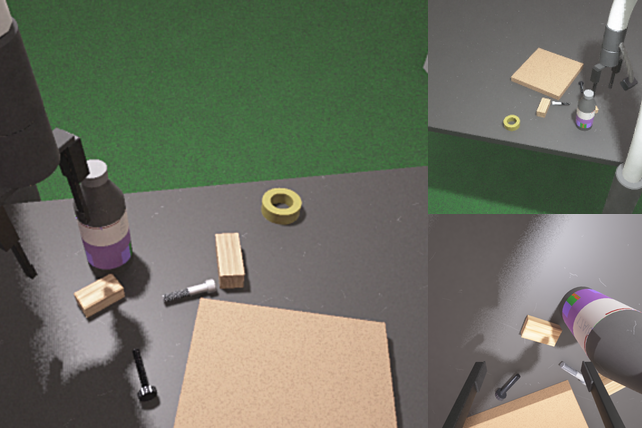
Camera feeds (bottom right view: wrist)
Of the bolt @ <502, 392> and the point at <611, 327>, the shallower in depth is the point at <611, 327>.
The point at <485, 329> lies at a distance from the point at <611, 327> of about 16 cm.
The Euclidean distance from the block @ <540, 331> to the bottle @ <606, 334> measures 10 cm.
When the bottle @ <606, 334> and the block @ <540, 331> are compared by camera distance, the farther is the block.
